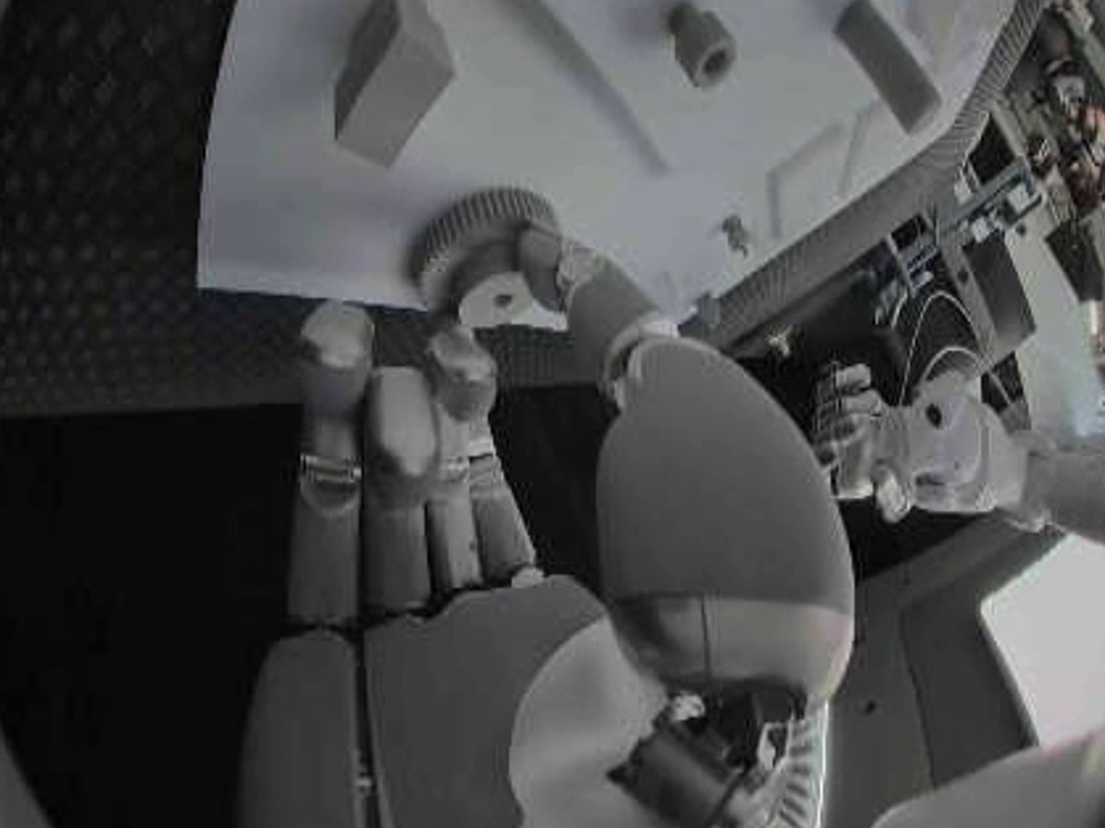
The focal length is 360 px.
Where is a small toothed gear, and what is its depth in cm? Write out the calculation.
Position in the image: (486, 230)
Opposite edges: (417, 281), (543, 199)
Size in pixels = sqrt((543 - 417)**2 + (281 - 199)**2) = 150 px
True size ~ 5.2 cm
Distance = focal length * true size / size in pixels = 360 * 5.2 / 150 = 12.5 cm
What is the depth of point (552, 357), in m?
0.31
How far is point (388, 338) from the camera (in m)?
0.17
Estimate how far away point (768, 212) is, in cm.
20.8
